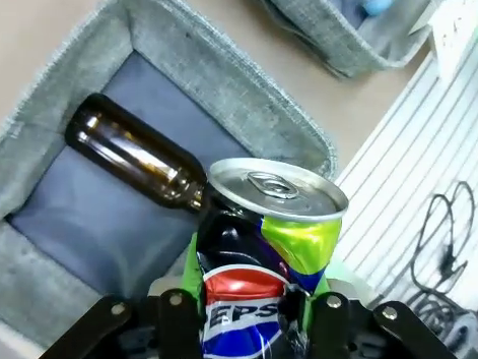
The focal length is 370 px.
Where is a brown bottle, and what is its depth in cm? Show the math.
Pixel: (132, 156)
Edges: (123, 181), (156, 131)
Apparent size = √((156 - 123)² + (181 - 131)²) = 60 px
Physical size ≈ 5.1 cm
Depth = focal length · physical size / apparent size = 370 · 5.1 / 60 = 31.4 cm
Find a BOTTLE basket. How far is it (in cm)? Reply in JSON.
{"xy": [37, 102], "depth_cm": 23.5}
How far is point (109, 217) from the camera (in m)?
0.34
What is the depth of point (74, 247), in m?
0.34
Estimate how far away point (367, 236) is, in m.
0.56
